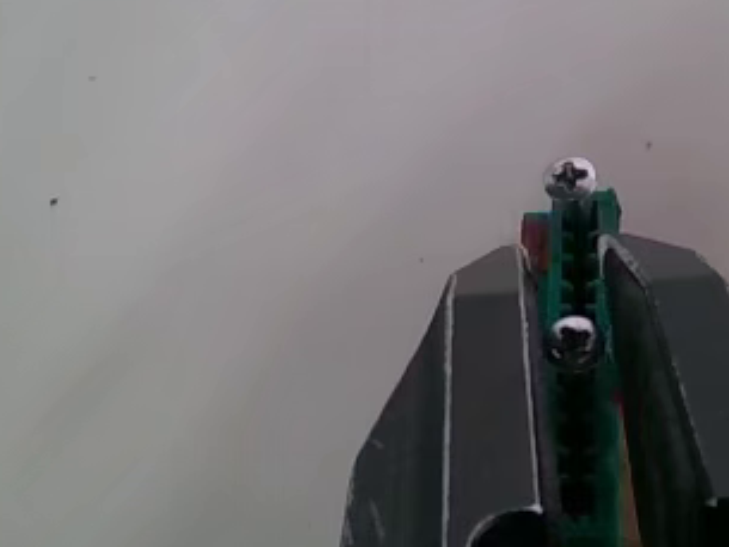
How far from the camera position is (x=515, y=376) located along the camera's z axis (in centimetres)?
7.3

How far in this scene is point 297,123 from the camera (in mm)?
139

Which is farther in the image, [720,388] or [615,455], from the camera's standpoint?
[615,455]

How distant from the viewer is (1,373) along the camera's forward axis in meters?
0.130

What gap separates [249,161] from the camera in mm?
138

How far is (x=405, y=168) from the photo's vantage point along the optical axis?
5.17 inches

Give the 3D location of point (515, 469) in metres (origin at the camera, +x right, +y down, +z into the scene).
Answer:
(0.011, 0.014, 0.065)

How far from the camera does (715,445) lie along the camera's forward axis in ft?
0.208

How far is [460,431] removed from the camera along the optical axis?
0.227ft

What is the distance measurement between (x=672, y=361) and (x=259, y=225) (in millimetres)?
74

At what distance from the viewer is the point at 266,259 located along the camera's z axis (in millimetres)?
129

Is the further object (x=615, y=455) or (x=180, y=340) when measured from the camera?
(x=180, y=340)

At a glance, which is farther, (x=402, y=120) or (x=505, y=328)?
(x=402, y=120)

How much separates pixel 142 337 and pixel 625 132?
0.233 ft

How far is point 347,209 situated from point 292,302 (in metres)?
0.015

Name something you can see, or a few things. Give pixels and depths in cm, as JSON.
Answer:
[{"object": "green connector", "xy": [574, 371], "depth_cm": 9.1}]

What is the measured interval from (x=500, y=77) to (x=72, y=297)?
0.068 metres

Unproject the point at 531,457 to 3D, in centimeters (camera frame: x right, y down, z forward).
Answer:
(1.2, 1.3, 6.6)
